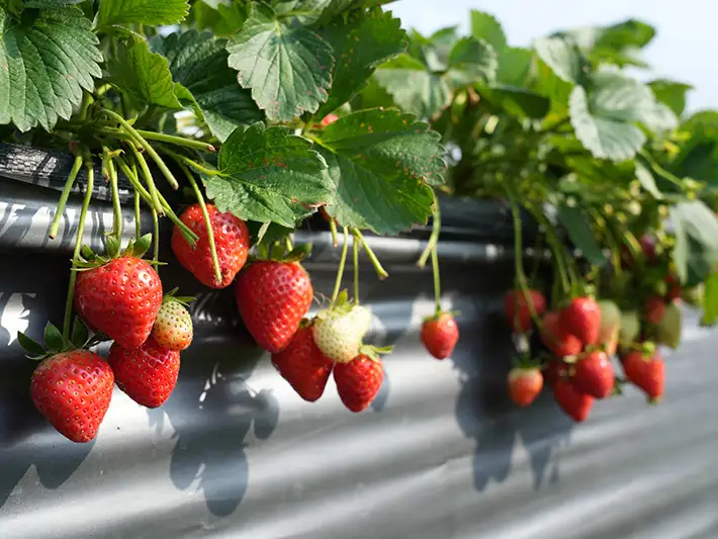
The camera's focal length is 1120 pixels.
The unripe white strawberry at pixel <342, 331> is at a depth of 53.8 cm.
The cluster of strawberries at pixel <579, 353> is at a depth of 72.6 cm.
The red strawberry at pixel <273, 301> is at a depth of 52.6 cm.
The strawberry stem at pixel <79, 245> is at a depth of 46.4 cm.
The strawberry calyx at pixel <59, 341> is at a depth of 46.6 cm.
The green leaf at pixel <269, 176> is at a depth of 47.9 cm.
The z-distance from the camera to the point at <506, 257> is 72.5 cm.
